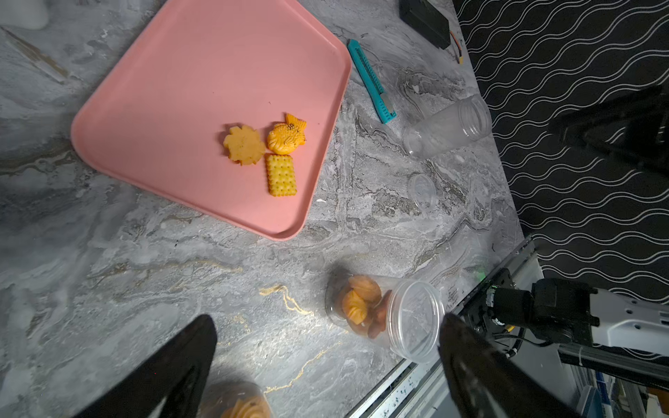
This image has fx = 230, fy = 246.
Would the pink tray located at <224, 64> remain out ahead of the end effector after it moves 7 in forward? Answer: yes
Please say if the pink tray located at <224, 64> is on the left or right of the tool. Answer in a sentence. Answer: The pink tray located at <224, 64> is positioned to the gripper's left.
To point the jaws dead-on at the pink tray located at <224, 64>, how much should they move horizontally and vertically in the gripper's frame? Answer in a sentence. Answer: Move the gripper 4.8 in to the left and 3.7 in up.
